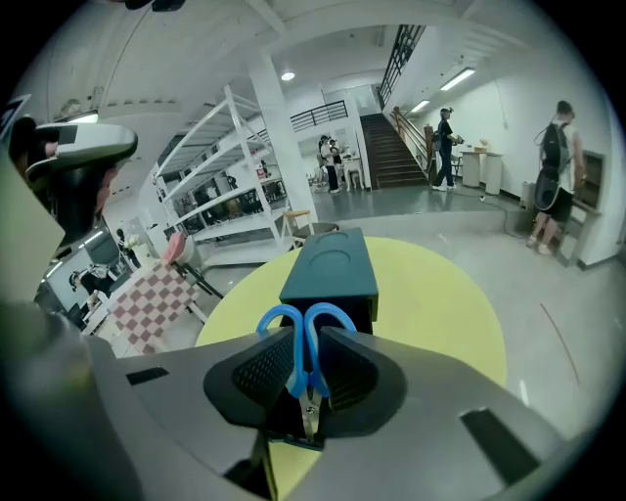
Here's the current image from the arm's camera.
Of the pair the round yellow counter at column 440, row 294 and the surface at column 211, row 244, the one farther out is the surface at column 211, row 244.
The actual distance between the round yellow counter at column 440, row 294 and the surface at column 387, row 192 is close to 290 cm.
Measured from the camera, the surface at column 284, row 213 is 128 cm away.
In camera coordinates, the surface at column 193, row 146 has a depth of 136 cm.
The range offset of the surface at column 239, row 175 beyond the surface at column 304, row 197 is 453 cm.
